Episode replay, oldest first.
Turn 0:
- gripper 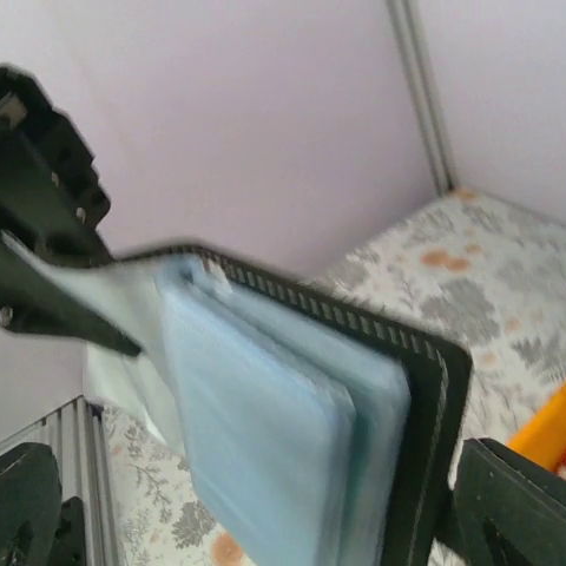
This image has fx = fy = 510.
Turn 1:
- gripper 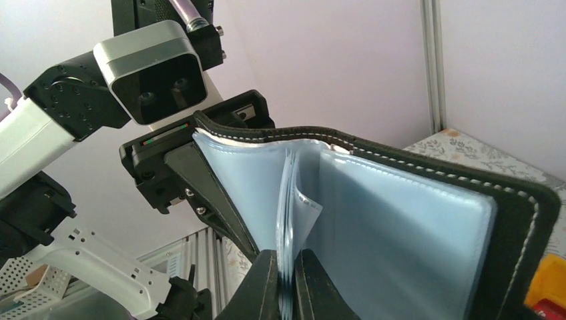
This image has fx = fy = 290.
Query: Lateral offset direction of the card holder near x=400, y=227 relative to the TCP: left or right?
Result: Right
